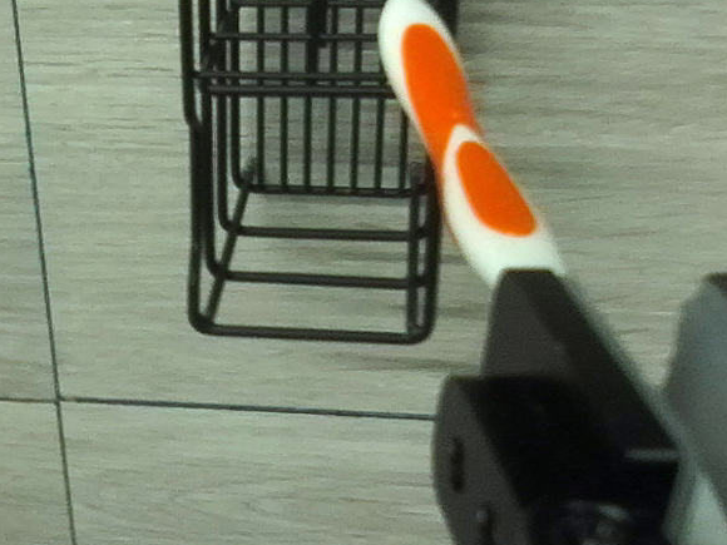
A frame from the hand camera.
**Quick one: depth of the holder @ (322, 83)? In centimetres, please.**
About 35.9 cm.

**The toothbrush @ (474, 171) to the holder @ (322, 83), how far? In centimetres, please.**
About 16.5 cm.

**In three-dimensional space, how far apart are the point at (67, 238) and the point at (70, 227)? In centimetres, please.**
About 0.5 cm.

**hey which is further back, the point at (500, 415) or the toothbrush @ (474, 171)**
The toothbrush @ (474, 171).

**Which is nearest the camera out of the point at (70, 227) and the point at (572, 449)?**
The point at (572, 449).

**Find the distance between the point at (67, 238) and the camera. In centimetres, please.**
About 44.7 cm.

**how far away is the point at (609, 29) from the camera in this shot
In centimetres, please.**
About 41.0 cm.

